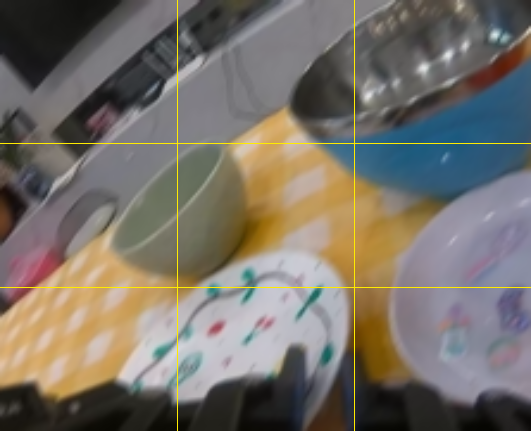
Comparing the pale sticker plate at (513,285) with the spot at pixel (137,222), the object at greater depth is the spot at pixel (137,222).
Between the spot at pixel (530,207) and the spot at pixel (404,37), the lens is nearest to the spot at pixel (530,207).
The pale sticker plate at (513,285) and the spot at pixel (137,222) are 245 mm apart.
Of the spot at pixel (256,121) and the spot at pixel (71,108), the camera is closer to the spot at pixel (256,121).
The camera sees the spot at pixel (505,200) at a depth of 165 mm.
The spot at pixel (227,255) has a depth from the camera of 287 mm.
